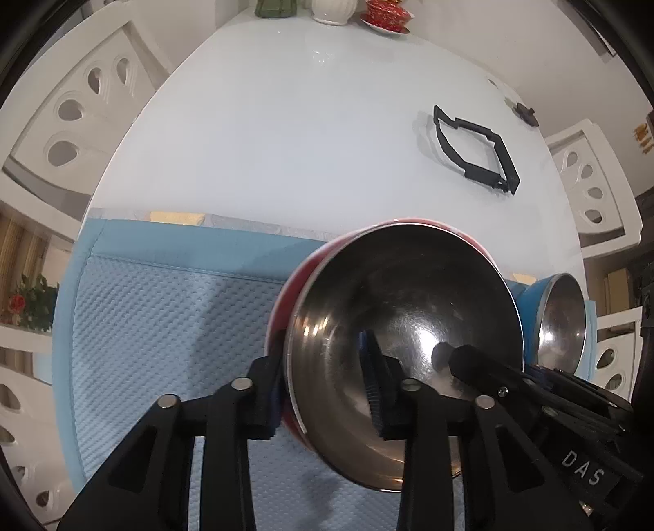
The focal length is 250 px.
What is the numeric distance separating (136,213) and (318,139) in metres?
0.180

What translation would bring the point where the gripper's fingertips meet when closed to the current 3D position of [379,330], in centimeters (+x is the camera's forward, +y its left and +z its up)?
(0.9, -3.1, 0.2)

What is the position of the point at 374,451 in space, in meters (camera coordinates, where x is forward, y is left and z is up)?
(0.099, -0.024, -0.088)

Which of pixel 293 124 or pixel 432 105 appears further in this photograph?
pixel 432 105

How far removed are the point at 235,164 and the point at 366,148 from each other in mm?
124

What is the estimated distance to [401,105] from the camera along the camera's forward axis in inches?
9.80

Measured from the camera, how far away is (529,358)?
132mm

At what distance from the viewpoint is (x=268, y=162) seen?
0.199 m

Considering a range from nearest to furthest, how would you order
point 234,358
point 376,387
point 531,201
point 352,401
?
point 376,387
point 352,401
point 234,358
point 531,201

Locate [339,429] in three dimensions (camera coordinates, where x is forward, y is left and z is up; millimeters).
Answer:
(107, -7, -78)

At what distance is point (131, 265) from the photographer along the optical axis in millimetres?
151

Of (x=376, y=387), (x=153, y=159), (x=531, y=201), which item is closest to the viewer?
(x=376, y=387)

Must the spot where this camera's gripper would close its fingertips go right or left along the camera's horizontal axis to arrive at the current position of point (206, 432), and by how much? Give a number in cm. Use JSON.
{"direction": "left", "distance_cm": 3.4}

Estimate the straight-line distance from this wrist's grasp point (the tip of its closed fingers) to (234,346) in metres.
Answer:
0.066

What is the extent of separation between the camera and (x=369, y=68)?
262 millimetres

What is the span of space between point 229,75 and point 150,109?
106 mm

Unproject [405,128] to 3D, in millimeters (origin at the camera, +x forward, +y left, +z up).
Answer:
(238, -90, 163)

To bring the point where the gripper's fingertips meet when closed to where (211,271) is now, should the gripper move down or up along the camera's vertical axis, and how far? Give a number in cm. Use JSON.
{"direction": "up", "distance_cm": 3.6}

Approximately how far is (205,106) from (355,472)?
330 mm

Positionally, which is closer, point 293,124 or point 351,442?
point 351,442

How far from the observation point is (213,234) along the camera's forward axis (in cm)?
16.4

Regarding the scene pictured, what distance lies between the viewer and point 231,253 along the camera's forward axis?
0.535 feet

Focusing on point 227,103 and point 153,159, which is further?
point 227,103

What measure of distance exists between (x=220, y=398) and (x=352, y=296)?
0.084 meters

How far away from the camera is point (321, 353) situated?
0.405ft

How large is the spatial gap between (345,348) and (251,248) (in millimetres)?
91

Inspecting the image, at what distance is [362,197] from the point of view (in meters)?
0.206
